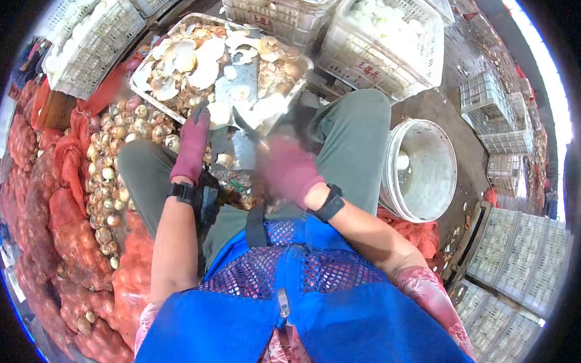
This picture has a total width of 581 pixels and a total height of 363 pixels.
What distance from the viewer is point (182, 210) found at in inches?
11.40

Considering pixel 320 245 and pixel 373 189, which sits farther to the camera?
pixel 373 189

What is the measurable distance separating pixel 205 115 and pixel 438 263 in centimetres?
133.3

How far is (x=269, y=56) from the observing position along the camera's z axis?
0.45m

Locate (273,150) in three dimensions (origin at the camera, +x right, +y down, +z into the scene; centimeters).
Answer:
(-3.0, -5.4, 33.7)

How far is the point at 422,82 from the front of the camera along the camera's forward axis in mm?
394

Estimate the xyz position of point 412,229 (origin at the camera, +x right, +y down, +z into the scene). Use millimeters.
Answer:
(566, 217, 746)

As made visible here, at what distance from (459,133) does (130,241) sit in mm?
1816

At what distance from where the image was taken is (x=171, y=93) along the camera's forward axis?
0.41 meters

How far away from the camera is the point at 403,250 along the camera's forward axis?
0.26 meters

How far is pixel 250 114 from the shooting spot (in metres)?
0.43

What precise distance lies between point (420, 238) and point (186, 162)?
2.994 feet

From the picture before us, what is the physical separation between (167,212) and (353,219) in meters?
0.31

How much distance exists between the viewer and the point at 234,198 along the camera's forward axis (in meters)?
0.73

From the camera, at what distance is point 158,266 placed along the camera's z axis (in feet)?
0.76

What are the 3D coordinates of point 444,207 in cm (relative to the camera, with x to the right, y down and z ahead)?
(50.2, 8.0, 47.5)

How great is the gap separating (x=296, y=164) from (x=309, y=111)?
43.2 centimetres

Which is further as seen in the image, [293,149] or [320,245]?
[293,149]

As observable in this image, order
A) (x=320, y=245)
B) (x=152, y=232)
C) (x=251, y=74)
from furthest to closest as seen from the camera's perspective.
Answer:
(x=251, y=74) → (x=152, y=232) → (x=320, y=245)

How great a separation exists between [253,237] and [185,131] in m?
0.23

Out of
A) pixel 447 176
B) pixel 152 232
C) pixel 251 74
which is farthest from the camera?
pixel 447 176

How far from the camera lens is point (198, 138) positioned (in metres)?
0.32
